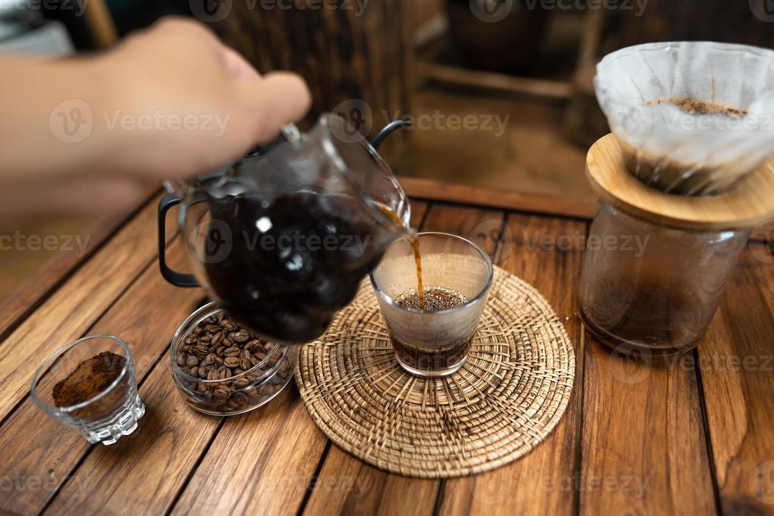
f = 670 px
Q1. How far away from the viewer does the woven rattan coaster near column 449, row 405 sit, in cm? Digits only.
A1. 44.1

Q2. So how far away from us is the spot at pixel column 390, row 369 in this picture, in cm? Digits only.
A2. 46.7

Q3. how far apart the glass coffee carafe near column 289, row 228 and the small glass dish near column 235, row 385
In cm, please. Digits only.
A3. 13.1

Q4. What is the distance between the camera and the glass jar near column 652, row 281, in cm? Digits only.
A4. 44.2

